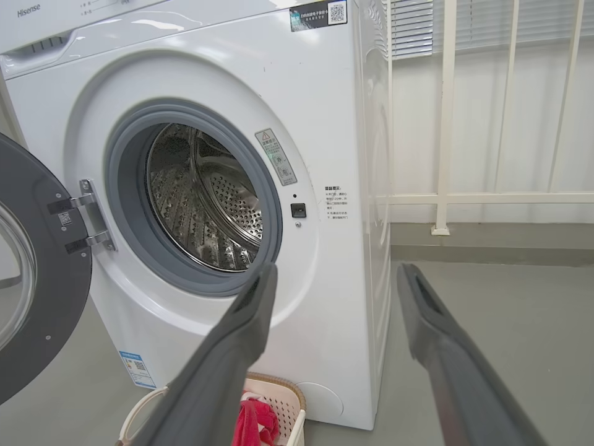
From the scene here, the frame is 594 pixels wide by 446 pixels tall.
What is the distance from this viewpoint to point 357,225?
1.321 feet

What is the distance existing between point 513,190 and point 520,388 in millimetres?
884

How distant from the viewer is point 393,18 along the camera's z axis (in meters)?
1.21

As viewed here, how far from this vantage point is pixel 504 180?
118.8cm

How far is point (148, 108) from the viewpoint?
47.4 cm

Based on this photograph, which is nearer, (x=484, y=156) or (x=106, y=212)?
(x=106, y=212)

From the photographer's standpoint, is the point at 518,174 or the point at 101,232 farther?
the point at 518,174

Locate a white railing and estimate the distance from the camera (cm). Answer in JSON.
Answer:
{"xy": [551, 197], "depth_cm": 106.4}

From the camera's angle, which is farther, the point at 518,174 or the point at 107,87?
the point at 518,174

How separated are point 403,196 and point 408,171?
0.15m

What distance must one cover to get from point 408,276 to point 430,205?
138.6 cm

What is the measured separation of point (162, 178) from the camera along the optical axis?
78.6 cm

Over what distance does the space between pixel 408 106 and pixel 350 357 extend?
115.6cm

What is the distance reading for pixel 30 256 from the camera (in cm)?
49.4

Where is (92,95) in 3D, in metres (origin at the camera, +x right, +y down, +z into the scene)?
(-0.312, -0.195, 0.503)

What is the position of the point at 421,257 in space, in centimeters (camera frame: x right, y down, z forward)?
(50.7, 14.4, 119.7)

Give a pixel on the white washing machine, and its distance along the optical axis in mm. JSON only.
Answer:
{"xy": [335, 111], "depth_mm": 367}

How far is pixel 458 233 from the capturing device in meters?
1.26

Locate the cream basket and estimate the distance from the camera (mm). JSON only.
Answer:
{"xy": [284, 403], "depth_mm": 530}

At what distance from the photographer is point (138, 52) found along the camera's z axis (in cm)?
43.8
